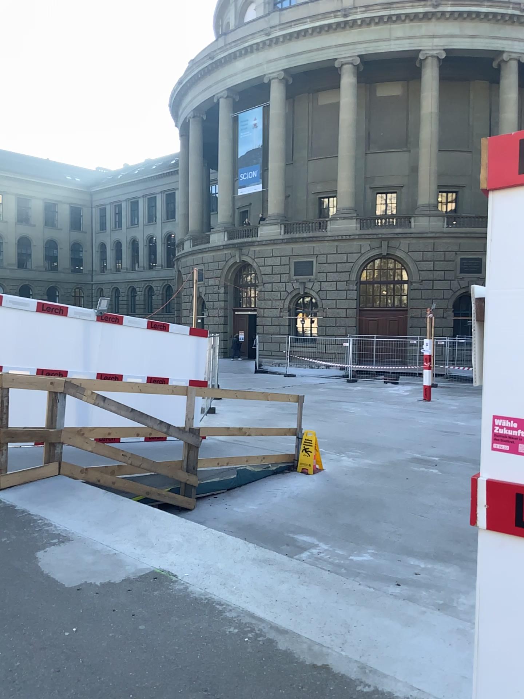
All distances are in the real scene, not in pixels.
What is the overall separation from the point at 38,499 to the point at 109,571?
1527 millimetres

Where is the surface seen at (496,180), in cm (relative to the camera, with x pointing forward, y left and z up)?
(162, -66, 45)

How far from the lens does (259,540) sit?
13.1ft

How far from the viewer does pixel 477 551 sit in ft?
5.70

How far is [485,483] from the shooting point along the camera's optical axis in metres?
1.67

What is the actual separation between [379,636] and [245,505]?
201 centimetres

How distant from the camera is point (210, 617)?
3.00m

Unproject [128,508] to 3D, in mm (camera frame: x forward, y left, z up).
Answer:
(4641, 1064, -1332)

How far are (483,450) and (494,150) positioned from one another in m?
0.86

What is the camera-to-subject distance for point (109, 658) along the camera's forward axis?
2654mm

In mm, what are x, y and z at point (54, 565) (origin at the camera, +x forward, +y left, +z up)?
(3613, 1289, -1395)

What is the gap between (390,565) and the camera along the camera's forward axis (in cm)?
356

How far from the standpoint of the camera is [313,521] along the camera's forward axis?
169 inches

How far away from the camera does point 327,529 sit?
413cm

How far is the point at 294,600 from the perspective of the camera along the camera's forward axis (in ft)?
10.4

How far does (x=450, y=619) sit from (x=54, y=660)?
1.94 metres
